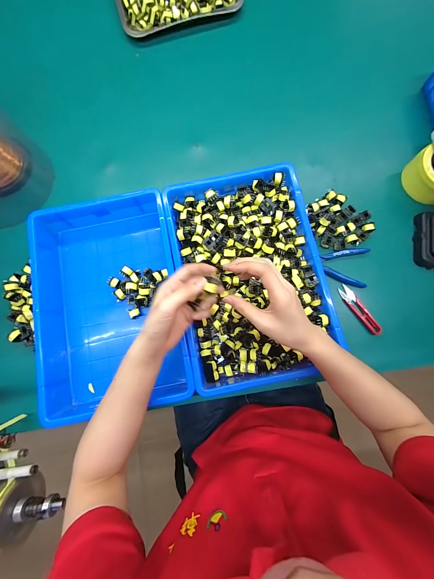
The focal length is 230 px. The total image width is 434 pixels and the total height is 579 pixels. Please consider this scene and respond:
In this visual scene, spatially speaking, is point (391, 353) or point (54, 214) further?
point (391, 353)

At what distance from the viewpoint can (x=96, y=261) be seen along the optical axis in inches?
18.23

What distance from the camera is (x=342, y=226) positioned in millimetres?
440

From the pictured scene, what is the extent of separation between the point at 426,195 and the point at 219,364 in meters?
0.504

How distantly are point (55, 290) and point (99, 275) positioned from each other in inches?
3.20

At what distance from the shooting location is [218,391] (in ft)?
1.196

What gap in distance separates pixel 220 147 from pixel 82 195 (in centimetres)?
33.2

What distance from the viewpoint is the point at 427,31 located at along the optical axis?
1.645 feet

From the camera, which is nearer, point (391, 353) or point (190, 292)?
point (190, 292)

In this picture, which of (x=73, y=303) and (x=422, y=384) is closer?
(x=73, y=303)

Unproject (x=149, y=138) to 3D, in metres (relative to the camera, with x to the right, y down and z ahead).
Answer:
(-0.152, -0.342, 0.526)

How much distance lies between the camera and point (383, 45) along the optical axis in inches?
21.06

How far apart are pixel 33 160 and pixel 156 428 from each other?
1.146 metres

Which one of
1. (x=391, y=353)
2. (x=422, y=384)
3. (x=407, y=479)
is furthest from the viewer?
(x=422, y=384)

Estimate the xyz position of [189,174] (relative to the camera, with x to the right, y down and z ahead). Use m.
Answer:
(-0.063, -0.264, 0.535)

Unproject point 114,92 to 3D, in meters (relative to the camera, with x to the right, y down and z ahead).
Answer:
(-0.229, -0.438, 0.517)

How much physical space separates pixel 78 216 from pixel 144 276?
0.565 feet

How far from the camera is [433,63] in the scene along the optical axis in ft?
1.573

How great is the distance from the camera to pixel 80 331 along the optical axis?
1.433ft

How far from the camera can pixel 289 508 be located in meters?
0.233

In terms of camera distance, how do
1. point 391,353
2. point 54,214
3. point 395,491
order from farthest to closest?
point 391,353 > point 54,214 > point 395,491

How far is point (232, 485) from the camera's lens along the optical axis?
11.05 inches
